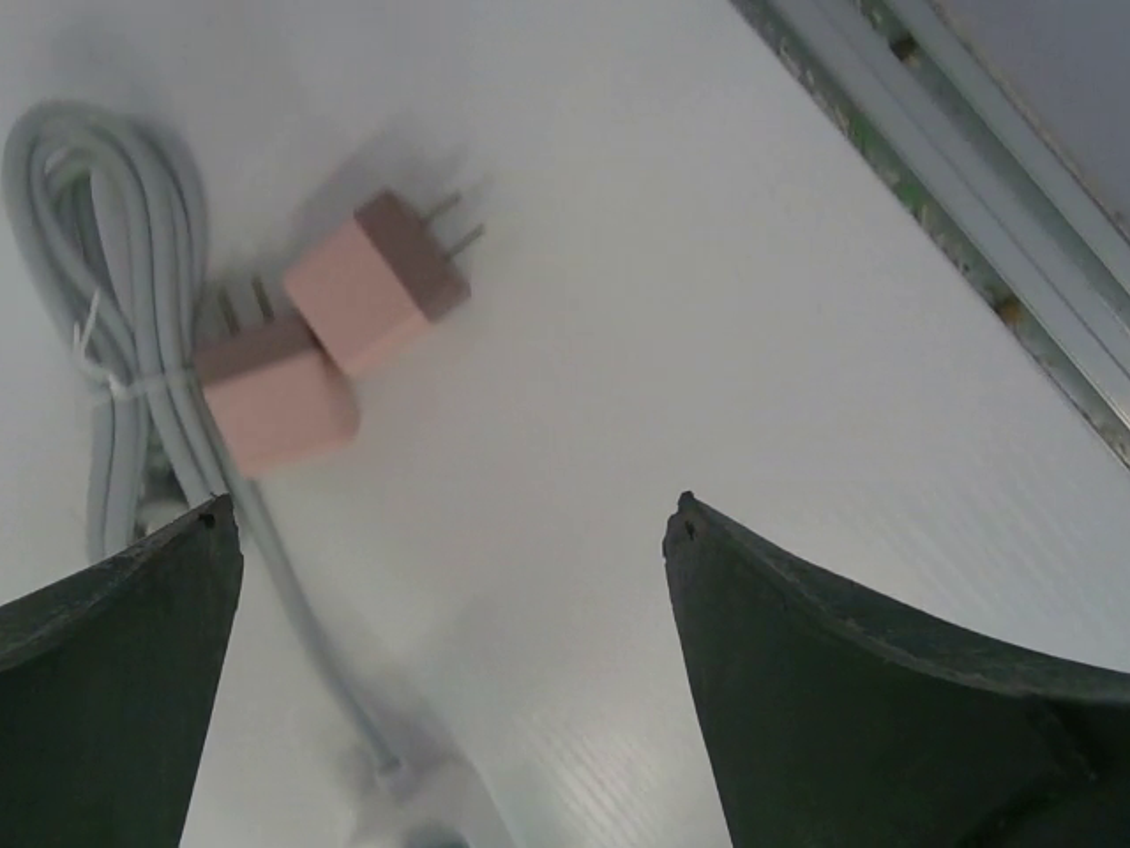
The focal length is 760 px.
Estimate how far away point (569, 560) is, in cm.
26.4
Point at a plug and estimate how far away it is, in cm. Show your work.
Location: (375, 283)
Edge pixels: (351, 217), (430, 326)
Size in the image = sqrt((430 - 351)^2 + (326 - 217)^2) = 135 px
Actual size ≈ 4.0 cm
Distance from the camera = focal length * actual size / size in the image = 760 * 4.0 / 135 = 22.5 cm
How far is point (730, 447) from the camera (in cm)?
25.1
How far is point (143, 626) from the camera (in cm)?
10.1
